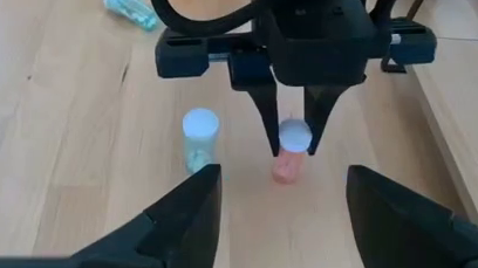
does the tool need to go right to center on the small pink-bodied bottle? yes
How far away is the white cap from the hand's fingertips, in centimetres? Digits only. 17.8
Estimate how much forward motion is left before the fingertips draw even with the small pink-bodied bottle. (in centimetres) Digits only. 16.6
